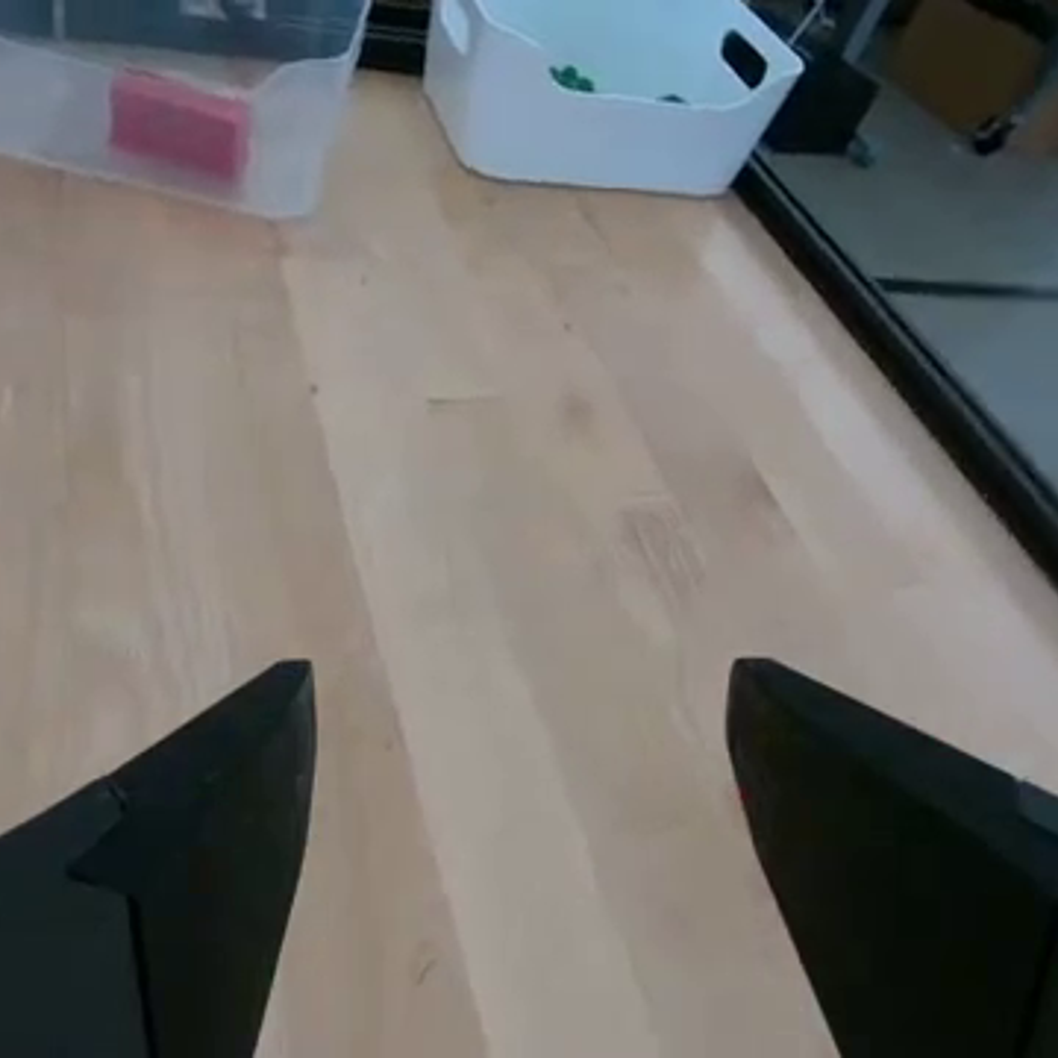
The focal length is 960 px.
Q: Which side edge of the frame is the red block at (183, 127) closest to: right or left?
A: Left
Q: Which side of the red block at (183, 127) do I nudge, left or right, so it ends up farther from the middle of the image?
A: Right
